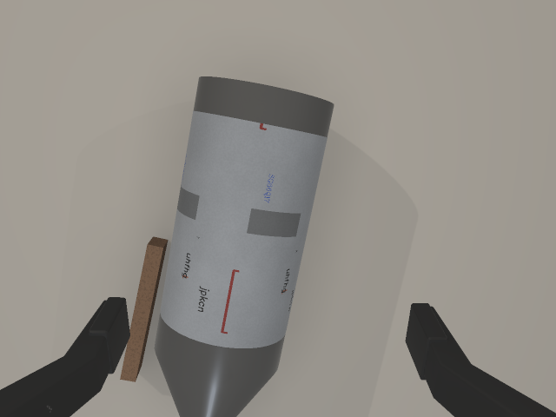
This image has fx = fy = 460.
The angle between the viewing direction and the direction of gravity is 11°.
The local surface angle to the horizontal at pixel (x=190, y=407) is 35°.
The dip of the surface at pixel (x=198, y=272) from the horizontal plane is 31°.
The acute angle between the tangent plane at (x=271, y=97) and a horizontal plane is 0°.
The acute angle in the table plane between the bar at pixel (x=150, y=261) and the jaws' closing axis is 78°.
